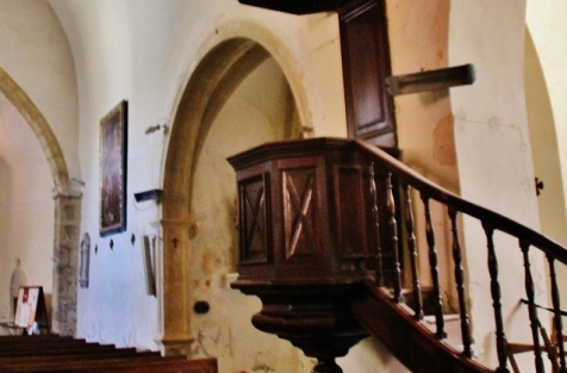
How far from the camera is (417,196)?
418cm

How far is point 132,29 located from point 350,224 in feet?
19.5

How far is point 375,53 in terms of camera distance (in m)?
4.42

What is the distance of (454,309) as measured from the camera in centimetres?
396

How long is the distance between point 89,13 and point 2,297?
6139mm

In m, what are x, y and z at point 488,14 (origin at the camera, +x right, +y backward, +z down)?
(1.16, -4.23, -0.97)

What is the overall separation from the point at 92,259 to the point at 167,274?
2679 mm

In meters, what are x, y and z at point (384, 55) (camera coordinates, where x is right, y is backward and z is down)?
(0.59, -4.36, -0.77)

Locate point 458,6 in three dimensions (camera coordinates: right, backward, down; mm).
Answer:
(944, -4050, -976)

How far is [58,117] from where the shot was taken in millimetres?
10745

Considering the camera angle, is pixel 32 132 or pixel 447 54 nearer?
pixel 447 54

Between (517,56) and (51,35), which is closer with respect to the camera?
(517,56)

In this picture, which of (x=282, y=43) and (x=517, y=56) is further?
(x=282, y=43)

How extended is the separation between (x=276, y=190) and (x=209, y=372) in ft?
8.57

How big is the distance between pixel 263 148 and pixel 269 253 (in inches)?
20.2

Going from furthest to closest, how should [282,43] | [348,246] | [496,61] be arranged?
1. [282,43]
2. [496,61]
3. [348,246]

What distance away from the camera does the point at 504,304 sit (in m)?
4.04

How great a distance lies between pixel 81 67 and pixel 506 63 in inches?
303

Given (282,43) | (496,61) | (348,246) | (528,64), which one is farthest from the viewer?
(528,64)

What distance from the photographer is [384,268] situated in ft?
12.4

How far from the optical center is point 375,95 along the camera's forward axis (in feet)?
14.5

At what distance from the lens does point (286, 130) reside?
8494 mm

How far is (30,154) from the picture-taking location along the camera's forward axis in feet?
39.3
